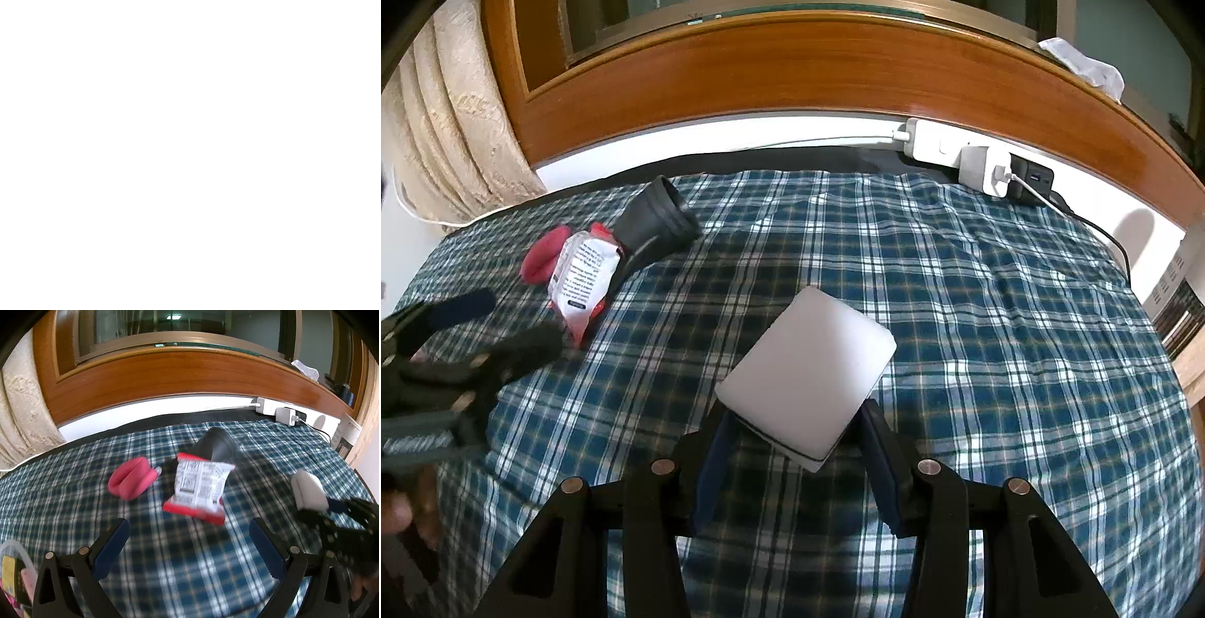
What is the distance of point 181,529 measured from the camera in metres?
0.14

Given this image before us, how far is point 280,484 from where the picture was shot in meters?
0.17

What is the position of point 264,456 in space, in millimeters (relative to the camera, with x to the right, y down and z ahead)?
(122, -33, 216)

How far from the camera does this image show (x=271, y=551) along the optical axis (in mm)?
68

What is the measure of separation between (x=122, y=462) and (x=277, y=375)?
406 mm

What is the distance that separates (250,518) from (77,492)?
0.734 feet

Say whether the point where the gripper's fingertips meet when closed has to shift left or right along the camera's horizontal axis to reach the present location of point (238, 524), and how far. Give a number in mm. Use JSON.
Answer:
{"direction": "right", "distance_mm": 49}

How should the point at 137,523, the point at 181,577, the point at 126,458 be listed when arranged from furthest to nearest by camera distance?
the point at 126,458 > the point at 137,523 > the point at 181,577

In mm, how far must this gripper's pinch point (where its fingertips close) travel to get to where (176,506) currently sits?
18

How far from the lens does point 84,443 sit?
0.24m

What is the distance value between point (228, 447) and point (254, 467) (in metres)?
0.06

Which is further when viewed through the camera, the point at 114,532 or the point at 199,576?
the point at 199,576

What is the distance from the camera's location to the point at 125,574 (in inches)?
3.96

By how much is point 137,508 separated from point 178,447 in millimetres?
116

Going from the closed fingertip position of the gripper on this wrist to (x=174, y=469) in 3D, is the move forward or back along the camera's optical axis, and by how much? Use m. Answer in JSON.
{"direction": "forward", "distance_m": 0.060}

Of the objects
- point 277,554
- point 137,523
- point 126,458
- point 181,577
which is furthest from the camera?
point 126,458

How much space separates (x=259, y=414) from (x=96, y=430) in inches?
15.62

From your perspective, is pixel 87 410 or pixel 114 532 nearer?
pixel 114 532

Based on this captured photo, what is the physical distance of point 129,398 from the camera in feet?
0.79

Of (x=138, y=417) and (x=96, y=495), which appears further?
(x=138, y=417)

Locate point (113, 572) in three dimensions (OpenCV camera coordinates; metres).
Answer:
(-0.071, 0.089, 0.100)

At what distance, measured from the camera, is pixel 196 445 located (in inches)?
6.92

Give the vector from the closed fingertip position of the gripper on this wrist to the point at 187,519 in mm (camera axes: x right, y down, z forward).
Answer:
(-2, 8, 12)

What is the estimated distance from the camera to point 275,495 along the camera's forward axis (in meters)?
0.16

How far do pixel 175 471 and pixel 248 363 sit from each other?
0.946 ft

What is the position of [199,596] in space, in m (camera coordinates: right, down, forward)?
(0.008, 0.100, 0.091)

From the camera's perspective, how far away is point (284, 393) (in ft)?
0.99
